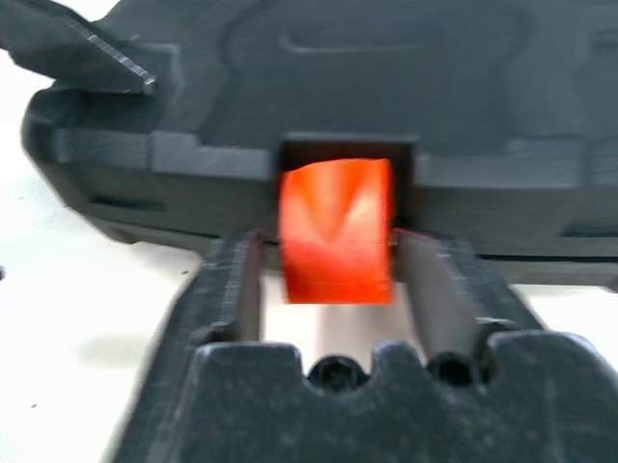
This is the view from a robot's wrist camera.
Who's farther from the camera here, the point at (171, 209) or the orange latch at (336, 227)? Answer in JSON.
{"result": "point at (171, 209)"}
The point at (49, 314) vs the point at (584, 109): is the first one farther from the camera? Answer in JSON.
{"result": true}
The point at (196, 199) is how far from the camera (millimetres)? Answer in JSON.
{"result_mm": 114}
The point at (81, 323) or the point at (206, 355), farther from camera? Answer in JSON.
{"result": "point at (81, 323)"}
Can you tell how far the point at (85, 441) is from the camera (millimetres)? Answer in JSON.
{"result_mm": 121}
Distance of the orange latch at (336, 227) relative to the point at (85, 441) (millimetres)? Answer in JSON.
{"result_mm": 108}
